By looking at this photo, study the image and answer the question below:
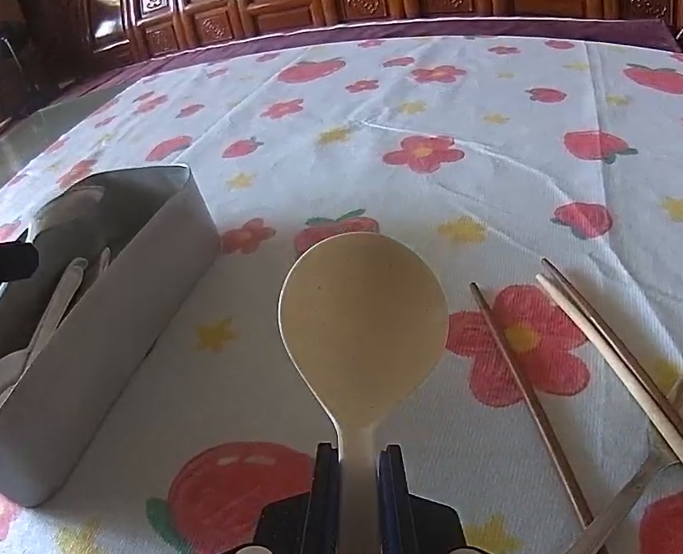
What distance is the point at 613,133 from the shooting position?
0.331m

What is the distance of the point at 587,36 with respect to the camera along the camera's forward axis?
0.840m

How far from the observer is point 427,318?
0.160m

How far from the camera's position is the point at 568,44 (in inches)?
19.93

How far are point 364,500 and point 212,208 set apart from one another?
282 mm

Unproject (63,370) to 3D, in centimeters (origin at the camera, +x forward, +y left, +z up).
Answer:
(20.0, 12.5, -3.9)

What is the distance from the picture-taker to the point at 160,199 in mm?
318

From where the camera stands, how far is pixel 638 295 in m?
0.213

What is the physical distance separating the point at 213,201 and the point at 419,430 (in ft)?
0.798

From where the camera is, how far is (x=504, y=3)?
1.039m

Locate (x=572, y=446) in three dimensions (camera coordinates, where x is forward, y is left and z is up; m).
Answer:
(0.167, -0.086, -0.061)

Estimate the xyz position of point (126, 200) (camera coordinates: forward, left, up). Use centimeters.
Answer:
(33.1, 15.0, 5.6)

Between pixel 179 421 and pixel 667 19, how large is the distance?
1243 mm

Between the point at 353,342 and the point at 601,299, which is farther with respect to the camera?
the point at 601,299

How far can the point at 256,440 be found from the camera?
0.200 meters

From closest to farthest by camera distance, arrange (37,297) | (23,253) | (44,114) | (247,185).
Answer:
(23,253), (37,297), (247,185), (44,114)

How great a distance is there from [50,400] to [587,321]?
0.789ft

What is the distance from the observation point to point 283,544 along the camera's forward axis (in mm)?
81

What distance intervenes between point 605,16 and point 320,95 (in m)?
0.890

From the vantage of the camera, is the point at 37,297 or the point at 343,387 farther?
the point at 37,297

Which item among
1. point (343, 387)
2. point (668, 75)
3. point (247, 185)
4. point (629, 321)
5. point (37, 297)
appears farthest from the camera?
point (668, 75)

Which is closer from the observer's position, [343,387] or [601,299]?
[343,387]

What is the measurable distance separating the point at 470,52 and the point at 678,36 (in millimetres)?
645
